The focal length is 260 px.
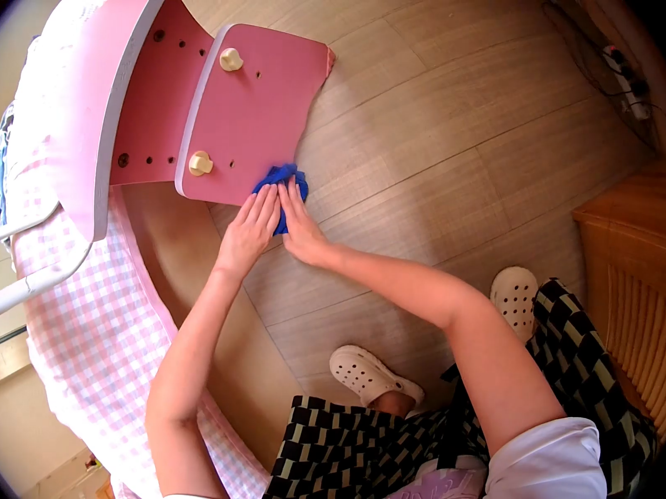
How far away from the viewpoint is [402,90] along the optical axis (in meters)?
0.394

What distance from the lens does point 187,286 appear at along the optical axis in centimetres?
46.2

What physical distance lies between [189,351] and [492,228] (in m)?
0.519

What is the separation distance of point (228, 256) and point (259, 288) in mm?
269

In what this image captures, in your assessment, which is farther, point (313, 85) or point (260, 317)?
point (260, 317)

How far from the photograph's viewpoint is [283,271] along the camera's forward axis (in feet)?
1.880

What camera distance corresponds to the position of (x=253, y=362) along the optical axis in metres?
0.539

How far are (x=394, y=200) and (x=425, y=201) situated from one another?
0.189 feet

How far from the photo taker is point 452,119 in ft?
1.242

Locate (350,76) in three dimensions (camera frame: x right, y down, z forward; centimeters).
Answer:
(3.6, -33.3, 41.5)

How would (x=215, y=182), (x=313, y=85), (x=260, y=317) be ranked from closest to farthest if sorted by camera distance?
(x=215, y=182)
(x=313, y=85)
(x=260, y=317)

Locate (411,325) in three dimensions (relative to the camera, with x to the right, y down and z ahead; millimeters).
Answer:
(161, 154, 490)

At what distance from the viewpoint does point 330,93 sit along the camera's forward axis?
43.6cm

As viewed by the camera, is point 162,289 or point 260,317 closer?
point 162,289

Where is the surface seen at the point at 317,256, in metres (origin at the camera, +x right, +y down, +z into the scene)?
(-0.024, 0.011, 0.402)

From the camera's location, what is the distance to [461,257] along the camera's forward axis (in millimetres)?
438

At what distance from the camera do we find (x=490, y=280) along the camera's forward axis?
42.8cm

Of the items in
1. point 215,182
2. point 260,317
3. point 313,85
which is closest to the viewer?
point 215,182

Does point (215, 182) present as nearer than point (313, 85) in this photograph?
Yes

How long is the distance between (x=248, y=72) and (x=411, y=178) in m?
0.319

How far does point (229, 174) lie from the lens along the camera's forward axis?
317mm

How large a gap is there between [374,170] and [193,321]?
1.267 feet

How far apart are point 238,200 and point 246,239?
0.060 meters
